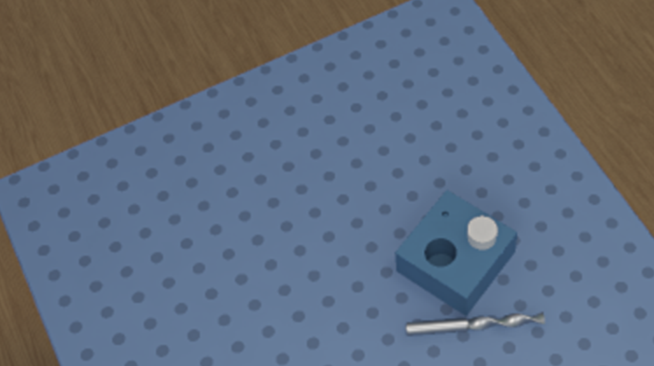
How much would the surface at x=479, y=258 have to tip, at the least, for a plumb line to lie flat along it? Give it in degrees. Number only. 88
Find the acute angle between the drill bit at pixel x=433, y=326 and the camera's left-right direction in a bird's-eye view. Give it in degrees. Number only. 2
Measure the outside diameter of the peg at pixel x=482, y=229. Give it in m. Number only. 0.027
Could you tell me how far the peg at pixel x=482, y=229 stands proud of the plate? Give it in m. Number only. 0.014
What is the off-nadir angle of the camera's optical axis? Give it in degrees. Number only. 32
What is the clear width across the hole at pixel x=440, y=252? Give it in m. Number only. 0.030
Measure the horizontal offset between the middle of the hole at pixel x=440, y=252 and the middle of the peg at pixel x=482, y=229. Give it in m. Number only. 0.042
